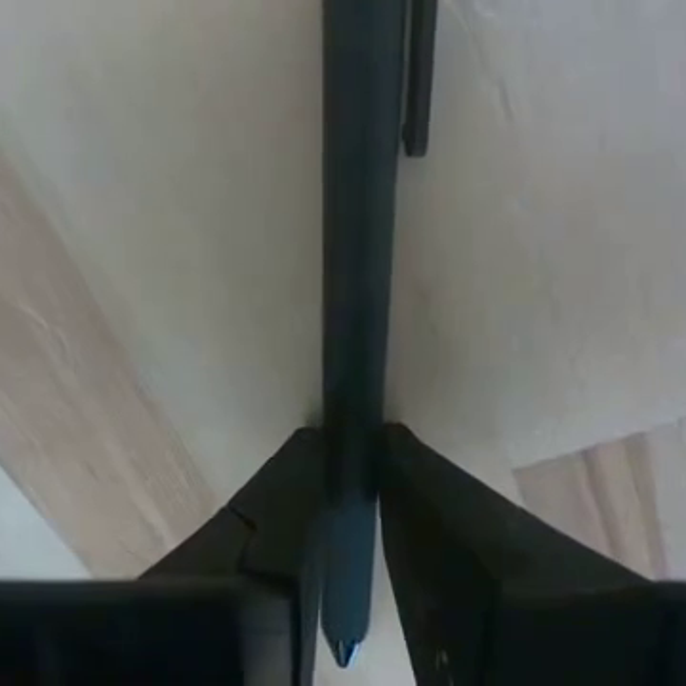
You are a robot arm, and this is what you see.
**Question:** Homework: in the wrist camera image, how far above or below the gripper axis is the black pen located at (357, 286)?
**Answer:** 0.033 meters up

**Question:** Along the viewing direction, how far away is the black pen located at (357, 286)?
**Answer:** 0.089 meters

